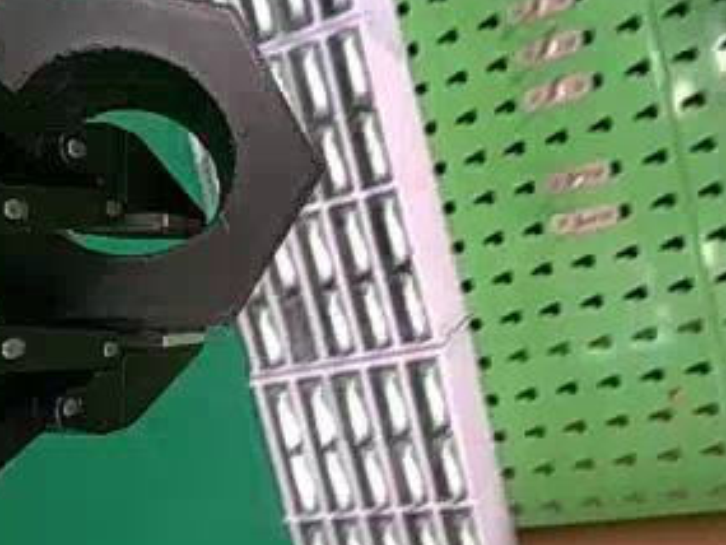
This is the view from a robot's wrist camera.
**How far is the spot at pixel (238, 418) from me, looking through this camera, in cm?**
59.3 centimeters

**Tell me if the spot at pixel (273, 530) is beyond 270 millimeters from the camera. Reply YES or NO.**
YES

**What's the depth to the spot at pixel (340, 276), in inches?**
22.5 inches

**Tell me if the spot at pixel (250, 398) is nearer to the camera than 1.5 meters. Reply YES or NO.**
YES

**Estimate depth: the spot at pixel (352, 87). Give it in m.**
0.543 meters

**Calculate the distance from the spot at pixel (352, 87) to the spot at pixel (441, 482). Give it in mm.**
407 millimeters

